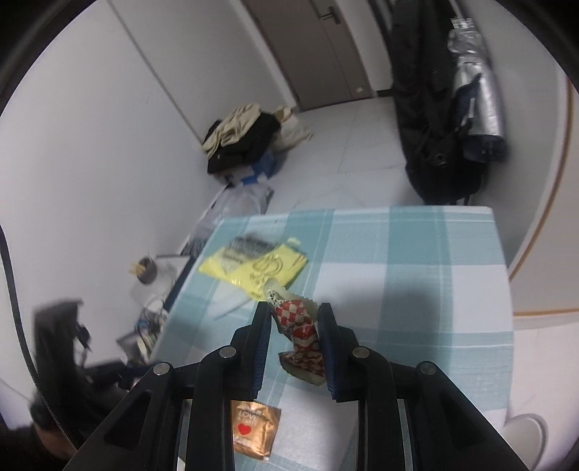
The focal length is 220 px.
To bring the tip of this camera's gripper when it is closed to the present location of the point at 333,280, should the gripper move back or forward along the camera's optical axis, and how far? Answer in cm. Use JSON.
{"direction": "forward", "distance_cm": 10.1}

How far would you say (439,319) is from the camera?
15.9 centimetres

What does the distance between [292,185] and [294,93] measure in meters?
1.538

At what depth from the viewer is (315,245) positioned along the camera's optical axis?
0.881 ft

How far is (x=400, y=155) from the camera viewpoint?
3.238 ft

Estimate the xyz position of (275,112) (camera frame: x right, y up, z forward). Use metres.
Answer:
(-0.146, 1.009, 1.398)

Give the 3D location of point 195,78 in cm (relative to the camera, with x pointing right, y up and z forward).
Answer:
(-64.9, 111.9, 101.3)

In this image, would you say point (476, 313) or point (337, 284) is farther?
point (337, 284)

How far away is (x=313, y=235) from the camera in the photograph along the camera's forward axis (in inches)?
11.00

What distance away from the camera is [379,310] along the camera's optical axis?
19.0 cm

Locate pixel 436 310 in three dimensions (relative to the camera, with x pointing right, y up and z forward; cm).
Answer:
(12.6, -5.3, 16.4)

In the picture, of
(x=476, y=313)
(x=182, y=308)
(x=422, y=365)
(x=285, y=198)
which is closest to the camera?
(x=422, y=365)

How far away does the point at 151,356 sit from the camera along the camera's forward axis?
26.1 cm

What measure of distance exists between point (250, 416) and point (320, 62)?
2459 mm

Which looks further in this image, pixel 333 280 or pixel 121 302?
pixel 121 302

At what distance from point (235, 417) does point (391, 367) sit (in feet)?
0.588

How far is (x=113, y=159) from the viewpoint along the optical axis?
0.697 meters

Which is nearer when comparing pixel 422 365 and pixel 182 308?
pixel 422 365

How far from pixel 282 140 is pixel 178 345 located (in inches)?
55.82

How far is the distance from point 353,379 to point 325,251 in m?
0.196

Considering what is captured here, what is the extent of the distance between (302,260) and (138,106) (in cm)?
119.8

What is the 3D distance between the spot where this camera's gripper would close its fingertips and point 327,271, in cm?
11.7

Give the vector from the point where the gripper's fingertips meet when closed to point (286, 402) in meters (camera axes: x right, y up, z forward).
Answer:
(-0.009, -0.102, 0.040)

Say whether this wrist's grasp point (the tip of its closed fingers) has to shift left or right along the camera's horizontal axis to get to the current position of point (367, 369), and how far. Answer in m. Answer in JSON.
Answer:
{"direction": "right", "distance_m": 0.024}

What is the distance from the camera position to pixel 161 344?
0.883ft

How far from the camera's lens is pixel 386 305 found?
0.190 meters

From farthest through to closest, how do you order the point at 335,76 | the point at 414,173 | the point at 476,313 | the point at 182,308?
the point at 335,76
the point at 414,173
the point at 182,308
the point at 476,313
